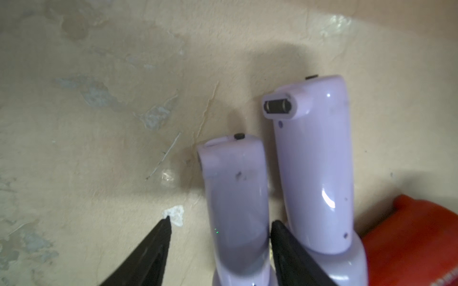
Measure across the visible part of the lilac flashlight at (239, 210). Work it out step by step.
Physical size ~ 3.1 cm
Opposite edges: (209, 215), (268, 207)
Size in pixels = sqrt((268 - 209)**2 + (215 - 207)**2) = 60 px
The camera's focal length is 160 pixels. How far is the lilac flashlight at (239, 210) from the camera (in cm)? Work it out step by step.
Distance = focal length * physical size / size in pixels = 160 * 3.1 / 60 = 8.3 cm
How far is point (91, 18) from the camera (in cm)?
8.8
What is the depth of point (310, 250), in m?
0.090
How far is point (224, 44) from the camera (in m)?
0.093
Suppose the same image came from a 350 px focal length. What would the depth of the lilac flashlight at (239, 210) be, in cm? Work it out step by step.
Distance = focal length * physical size / size in pixels = 350 * 3.1 / 60 = 18.1 cm
